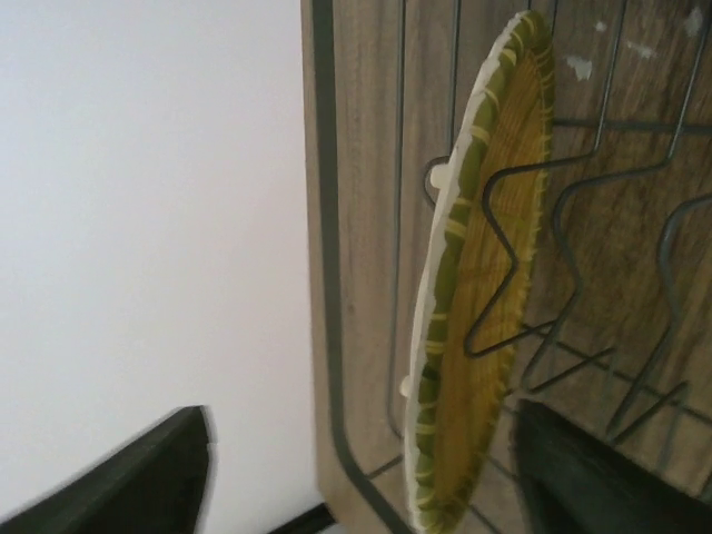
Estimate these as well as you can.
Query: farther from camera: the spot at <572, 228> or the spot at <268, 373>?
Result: the spot at <268, 373>
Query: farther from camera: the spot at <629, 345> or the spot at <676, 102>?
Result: the spot at <629, 345>
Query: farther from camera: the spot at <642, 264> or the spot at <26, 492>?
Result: the spot at <26, 492>
